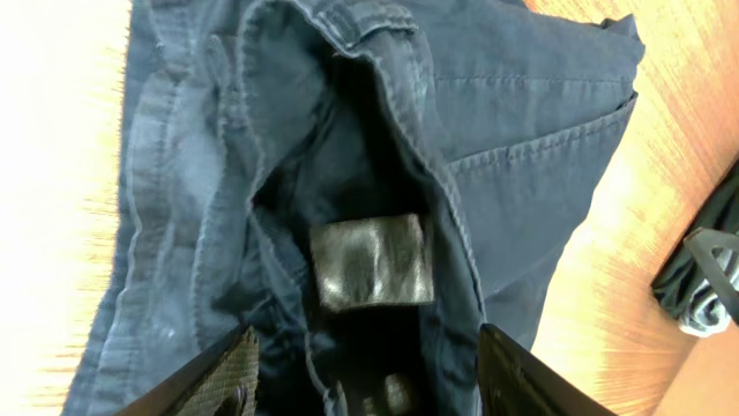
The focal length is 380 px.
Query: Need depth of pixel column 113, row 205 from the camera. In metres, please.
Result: 0.151
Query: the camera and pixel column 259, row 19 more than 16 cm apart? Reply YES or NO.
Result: NO
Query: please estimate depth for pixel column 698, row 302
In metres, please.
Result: 0.512
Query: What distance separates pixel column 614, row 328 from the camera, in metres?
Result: 0.501
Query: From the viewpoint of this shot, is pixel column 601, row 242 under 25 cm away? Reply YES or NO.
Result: NO
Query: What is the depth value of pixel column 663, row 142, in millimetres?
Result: 386
